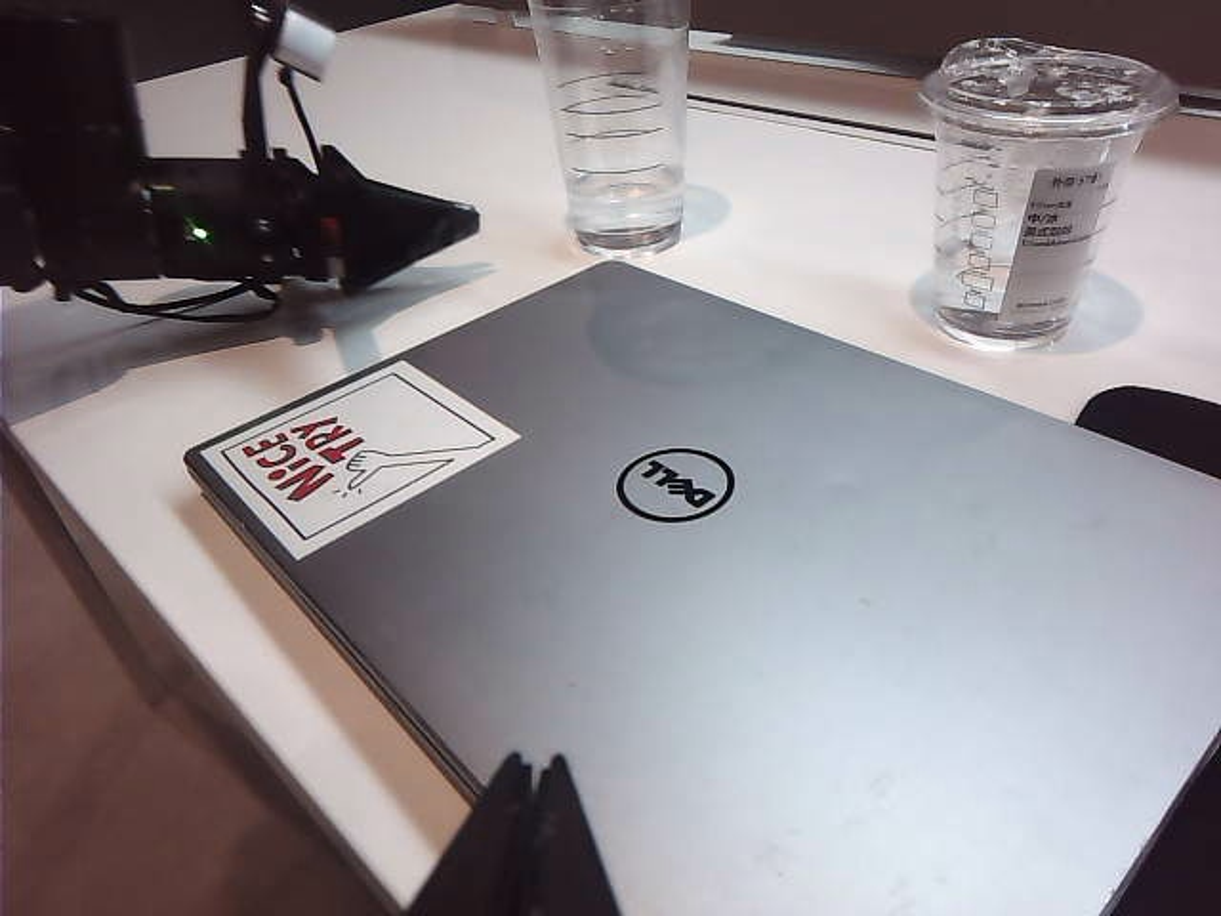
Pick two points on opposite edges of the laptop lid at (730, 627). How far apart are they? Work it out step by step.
Real size ≈ 32.9 cm
Edges: (210, 441), (1180, 789)
Size in pixels = √((1180 − 210)² + (789 − 441)²) = 1031 px
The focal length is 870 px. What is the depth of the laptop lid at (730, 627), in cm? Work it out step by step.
Distance = focal length × real size / size in pixels = 870 × 32.9 / 1031 = 27.8 cm
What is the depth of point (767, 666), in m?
0.23
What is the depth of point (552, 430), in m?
0.33
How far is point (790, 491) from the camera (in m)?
0.29
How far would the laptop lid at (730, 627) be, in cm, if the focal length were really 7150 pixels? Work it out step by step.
Distance = focal length × real size / size in pixels = 7150 × 32.9 / 1031 = 228.2 cm
